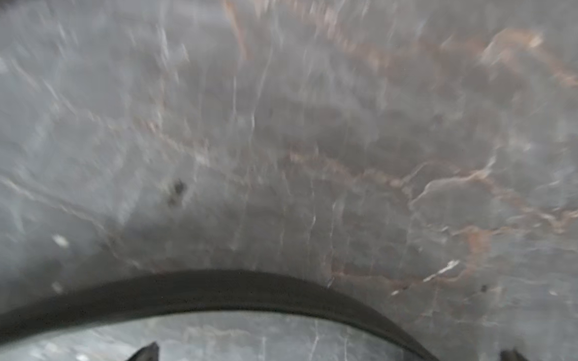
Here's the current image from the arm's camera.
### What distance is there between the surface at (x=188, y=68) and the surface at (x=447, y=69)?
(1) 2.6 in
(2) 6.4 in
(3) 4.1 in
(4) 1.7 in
(3) 4.1 in

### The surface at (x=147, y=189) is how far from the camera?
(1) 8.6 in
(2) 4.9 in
(2) 4.9 in

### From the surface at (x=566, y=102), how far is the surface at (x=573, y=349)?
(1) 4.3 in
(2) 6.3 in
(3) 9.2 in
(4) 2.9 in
(1) 4.3 in

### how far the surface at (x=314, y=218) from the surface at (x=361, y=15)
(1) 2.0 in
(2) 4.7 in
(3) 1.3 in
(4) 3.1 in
(4) 3.1 in

